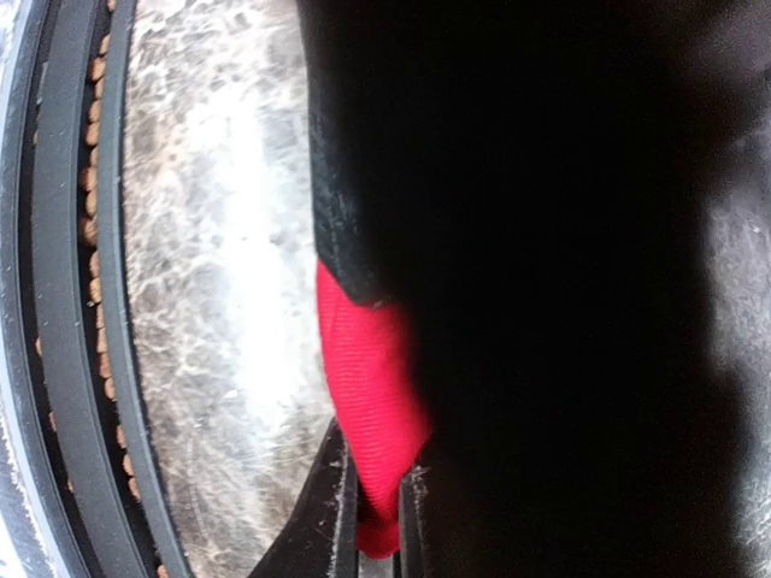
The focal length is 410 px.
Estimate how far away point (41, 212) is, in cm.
10.2
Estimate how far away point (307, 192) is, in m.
0.100
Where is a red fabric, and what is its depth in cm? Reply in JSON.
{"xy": [383, 424], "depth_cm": 6.5}
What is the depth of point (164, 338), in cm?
10.1
